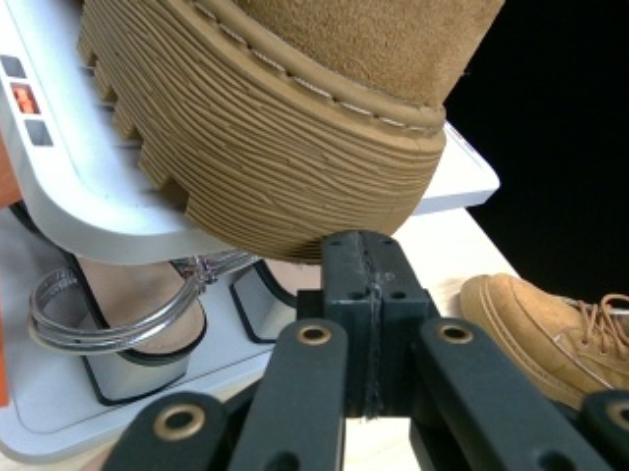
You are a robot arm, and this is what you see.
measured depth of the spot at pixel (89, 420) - 21.5 centimetres
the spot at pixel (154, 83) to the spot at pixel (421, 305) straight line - 8.0 centimetres
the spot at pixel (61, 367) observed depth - 22.5 centimetres
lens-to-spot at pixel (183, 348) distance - 21.1 centimetres
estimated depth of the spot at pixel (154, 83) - 10.3 centimetres
